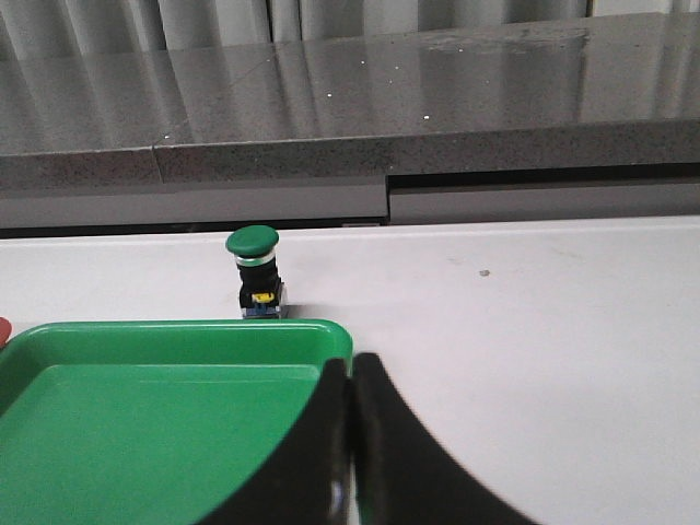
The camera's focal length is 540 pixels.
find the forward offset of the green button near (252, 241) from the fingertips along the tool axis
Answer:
26.6 centimeters.
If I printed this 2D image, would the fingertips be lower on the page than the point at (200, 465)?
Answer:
No.
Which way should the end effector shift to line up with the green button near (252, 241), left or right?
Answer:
Left.
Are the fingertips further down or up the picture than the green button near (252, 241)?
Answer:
Down.
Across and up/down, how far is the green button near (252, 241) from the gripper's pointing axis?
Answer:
7.3 centimeters left, 5.9 centimeters down.
